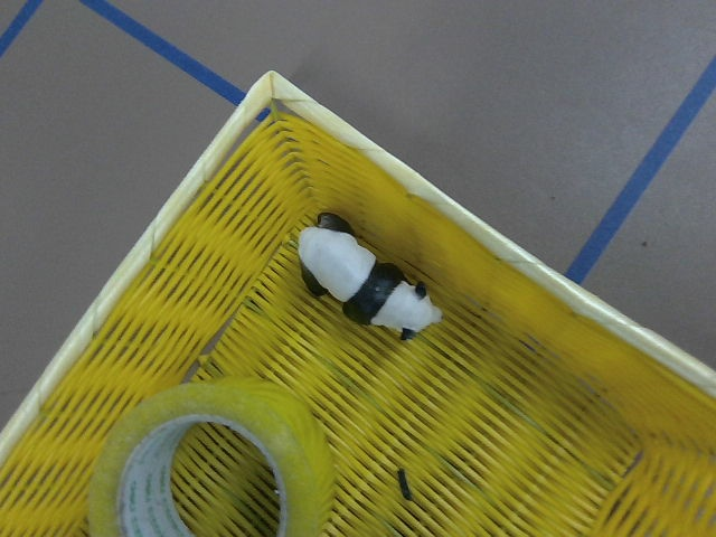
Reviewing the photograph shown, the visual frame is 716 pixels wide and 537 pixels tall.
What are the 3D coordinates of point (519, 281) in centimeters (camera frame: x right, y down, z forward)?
(7.5, 0.7, 23.9)

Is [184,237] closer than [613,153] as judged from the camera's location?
Yes

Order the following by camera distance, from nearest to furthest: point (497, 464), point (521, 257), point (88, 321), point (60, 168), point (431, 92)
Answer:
point (521, 257)
point (88, 321)
point (497, 464)
point (431, 92)
point (60, 168)

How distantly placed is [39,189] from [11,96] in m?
0.073

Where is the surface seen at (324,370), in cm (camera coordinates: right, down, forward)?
(-2.0, 6.3, 31.0)

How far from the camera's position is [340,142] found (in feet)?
0.800

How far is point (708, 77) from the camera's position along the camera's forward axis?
302 mm

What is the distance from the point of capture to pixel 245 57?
0.340 meters

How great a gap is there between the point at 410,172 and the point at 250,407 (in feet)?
0.477

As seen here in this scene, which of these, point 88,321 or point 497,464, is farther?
point 497,464

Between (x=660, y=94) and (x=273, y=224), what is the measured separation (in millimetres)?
242

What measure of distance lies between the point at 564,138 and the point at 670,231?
80 mm

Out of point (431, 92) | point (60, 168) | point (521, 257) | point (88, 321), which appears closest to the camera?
point (521, 257)

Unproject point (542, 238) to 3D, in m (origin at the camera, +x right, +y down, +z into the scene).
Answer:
(0.107, -0.016, 0.301)

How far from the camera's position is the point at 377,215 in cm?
28.2

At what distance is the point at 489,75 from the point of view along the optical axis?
31.7 centimetres

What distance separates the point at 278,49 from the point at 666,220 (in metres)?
0.260

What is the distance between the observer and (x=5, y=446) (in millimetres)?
248

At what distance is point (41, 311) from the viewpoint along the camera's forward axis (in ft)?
1.103

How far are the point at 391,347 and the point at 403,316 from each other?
3.7cm

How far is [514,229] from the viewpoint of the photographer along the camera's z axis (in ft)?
0.996

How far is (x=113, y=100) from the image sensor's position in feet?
1.144
